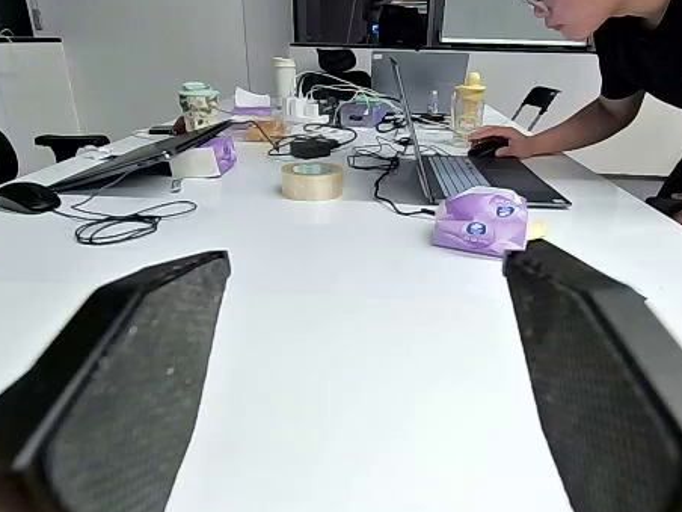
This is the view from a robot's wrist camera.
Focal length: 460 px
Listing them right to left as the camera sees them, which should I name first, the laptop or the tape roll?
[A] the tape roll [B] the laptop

B

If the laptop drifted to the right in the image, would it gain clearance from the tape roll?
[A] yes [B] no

A

